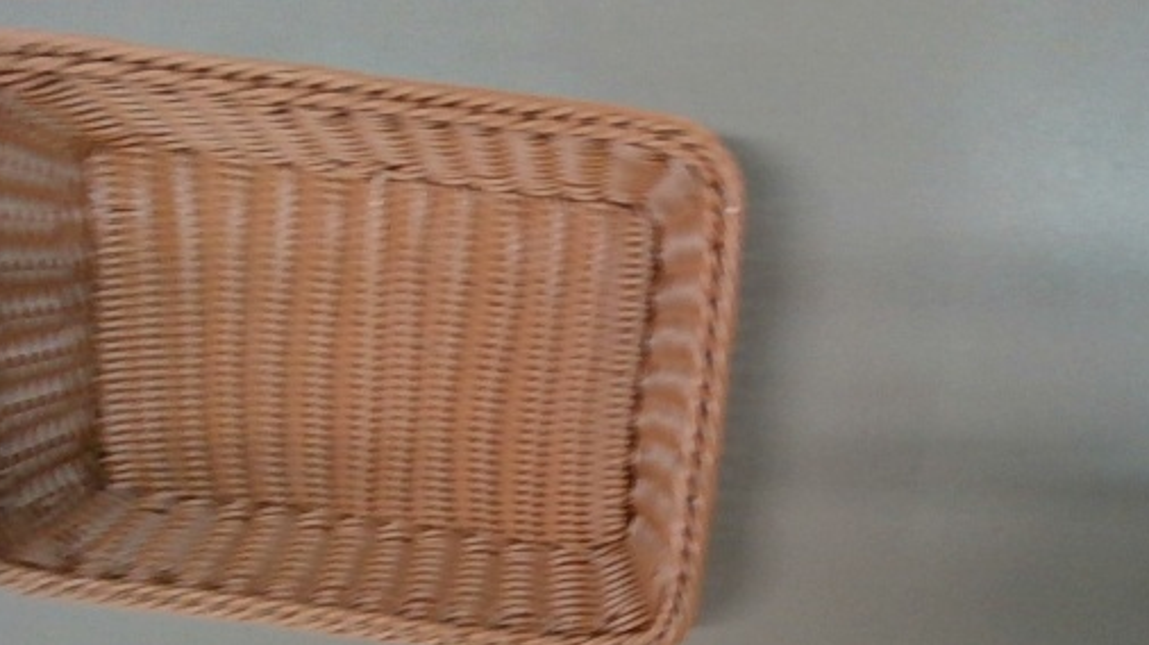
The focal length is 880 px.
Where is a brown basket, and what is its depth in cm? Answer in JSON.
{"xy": [339, 353], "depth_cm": 43.1}
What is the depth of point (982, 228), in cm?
42.3
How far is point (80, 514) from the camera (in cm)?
42.8
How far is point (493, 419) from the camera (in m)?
0.44
